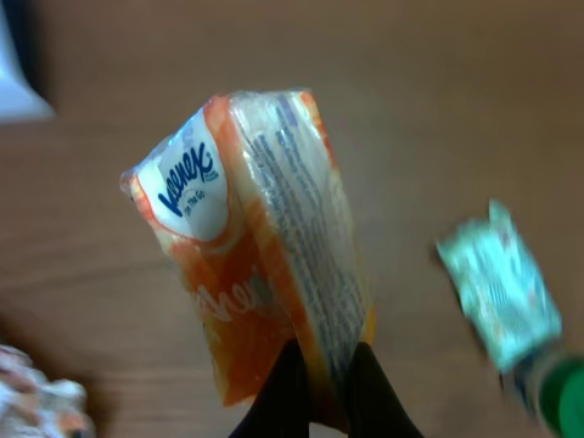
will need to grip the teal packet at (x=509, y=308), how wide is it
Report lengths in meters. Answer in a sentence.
A gripper closing on the teal packet at (x=509, y=308) needs an opening of about 0.080 meters.
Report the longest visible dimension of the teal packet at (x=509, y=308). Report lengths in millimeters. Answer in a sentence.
The true length of the teal packet at (x=509, y=308), not its pixel size, is 128 millimeters.
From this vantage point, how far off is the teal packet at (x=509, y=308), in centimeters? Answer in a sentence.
The range from the camera to the teal packet at (x=509, y=308) is 35.5 centimeters.
